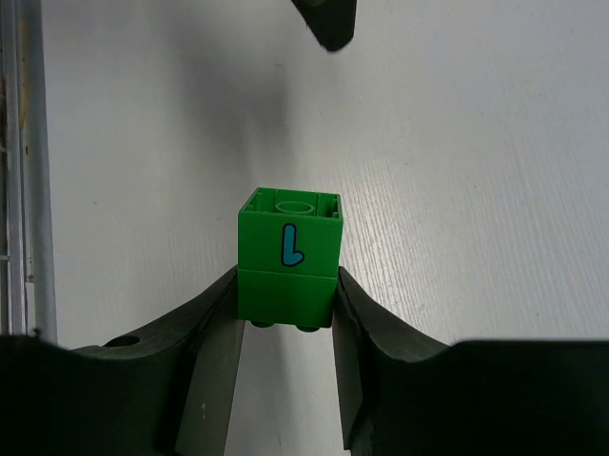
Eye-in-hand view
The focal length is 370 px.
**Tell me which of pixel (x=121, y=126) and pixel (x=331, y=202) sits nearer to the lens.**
Pixel (x=331, y=202)

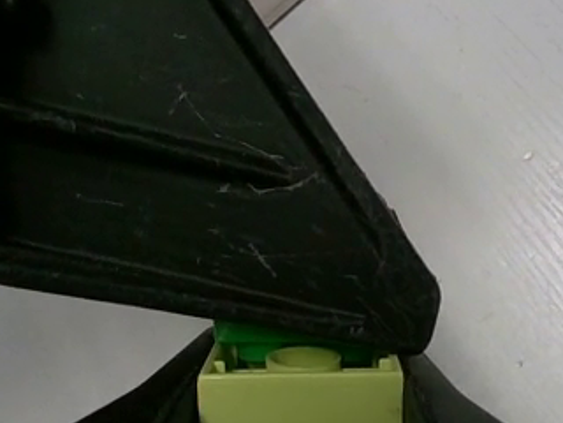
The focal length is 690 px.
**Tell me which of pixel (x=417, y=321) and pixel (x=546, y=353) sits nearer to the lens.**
Pixel (x=417, y=321)

